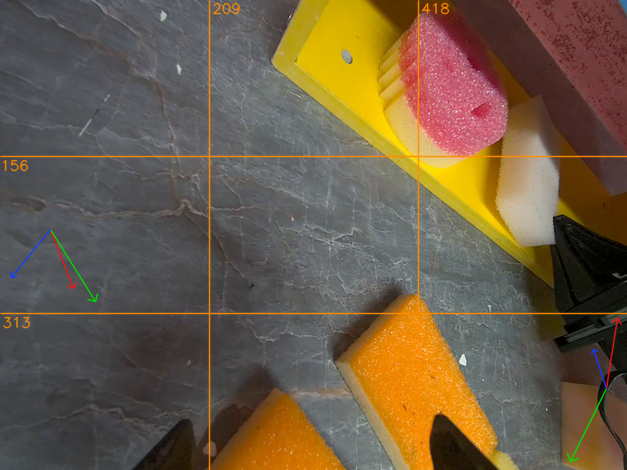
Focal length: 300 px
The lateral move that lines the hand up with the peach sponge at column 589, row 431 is 254 millimeters to the right.
